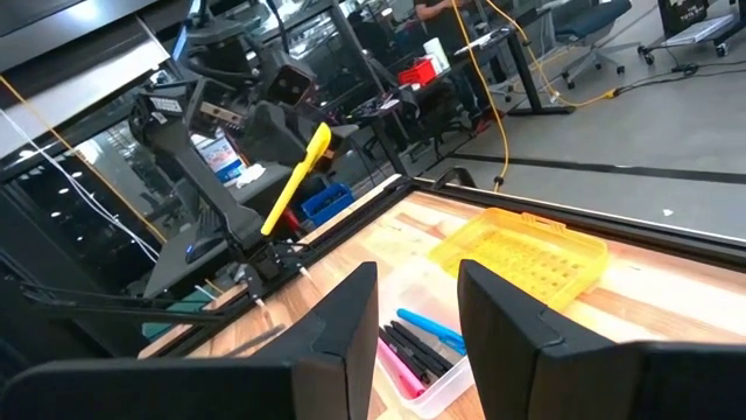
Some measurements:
If the yellow marker @ <317, 146> were pulled directly toward the dark pen @ <436, 368>, would it move to the right or left in the image?
=> right
Would moving the gripper right in the camera's view bring it closer to the blue pen @ <449, 337>?
=> yes
To place a cup beside the yellow marker @ <317, 146> on the side away from the dark pen @ <436, 368>, should it go left or right of the yellow marker @ <317, 146> in the image?
=> left
